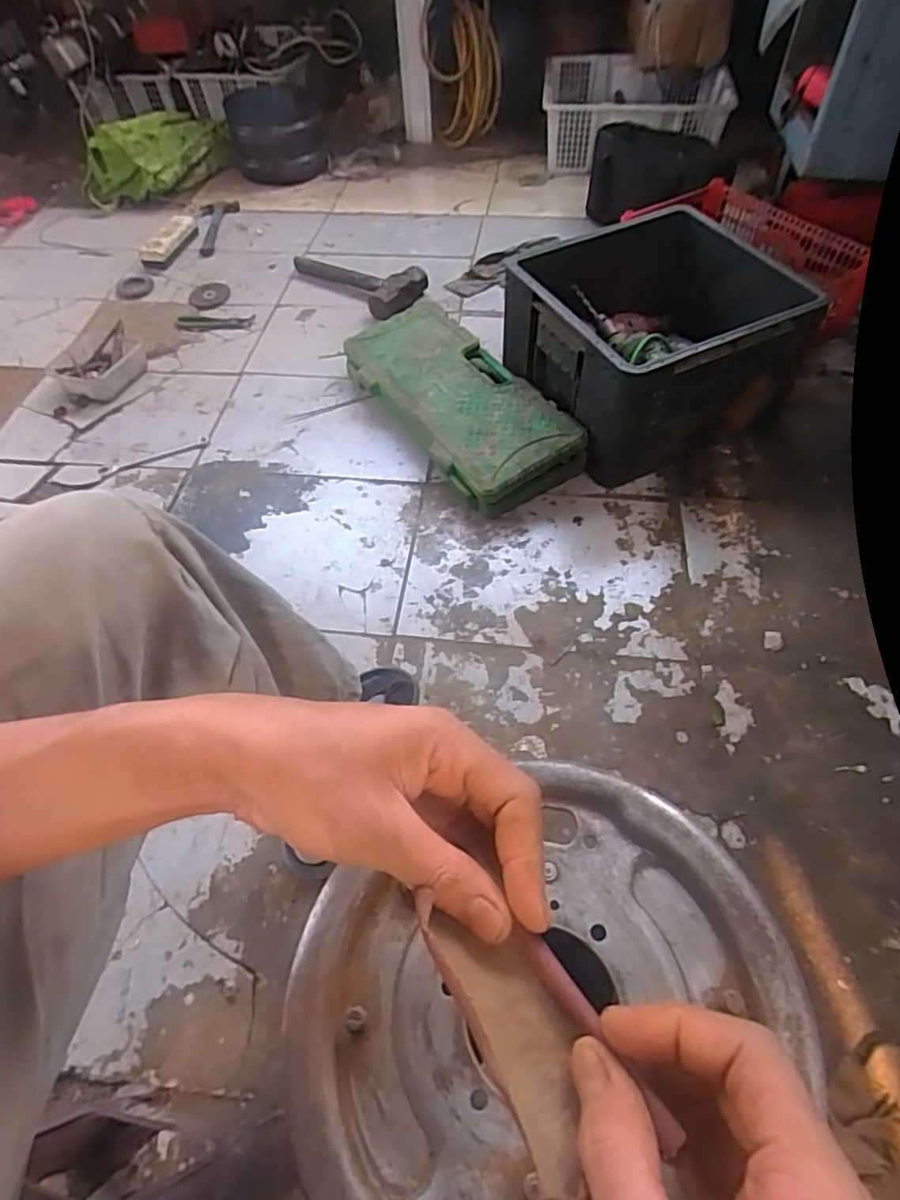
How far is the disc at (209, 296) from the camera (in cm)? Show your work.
Edge pixels: (187, 300), (230, 292)
True size ≈ 9.7 cm
Apparent size = √((230 − 187)² + (300 − 292)²) = 44 px
Focal length ≈ 630 px
Depth = focal length × true size / apparent size = 630 × 9.7 / 44 = 138.9 cm
